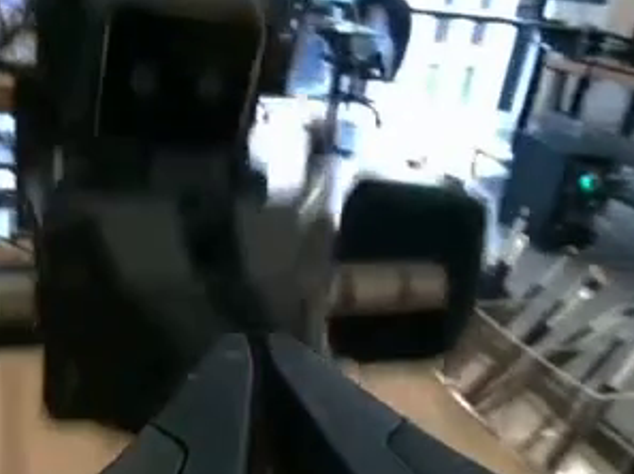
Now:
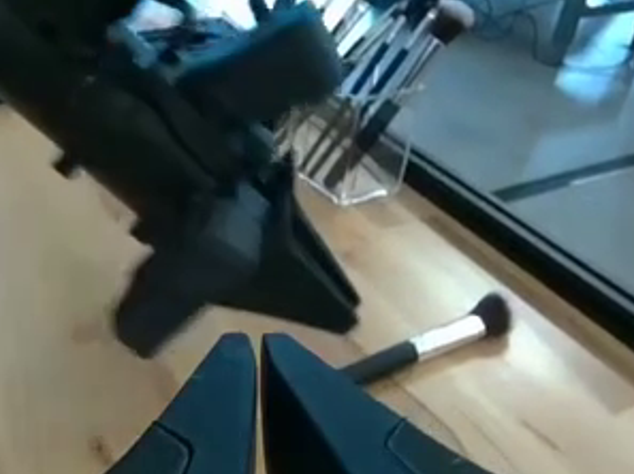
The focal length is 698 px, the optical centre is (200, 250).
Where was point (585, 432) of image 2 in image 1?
out of view
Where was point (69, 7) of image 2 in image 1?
moved
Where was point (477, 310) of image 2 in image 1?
out of view
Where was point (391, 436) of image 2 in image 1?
on the gripper
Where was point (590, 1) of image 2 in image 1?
out of view
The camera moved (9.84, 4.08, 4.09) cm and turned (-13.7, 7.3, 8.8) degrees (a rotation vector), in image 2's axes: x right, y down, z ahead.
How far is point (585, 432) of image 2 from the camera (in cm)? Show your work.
Same point in image 1: out of view, so can't triangulate
Estimated depth ≈ 31.7 cm
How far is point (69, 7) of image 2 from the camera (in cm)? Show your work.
Same point in image 1: it moved, so can't triangulate
Estimated depth ≈ 22.7 cm
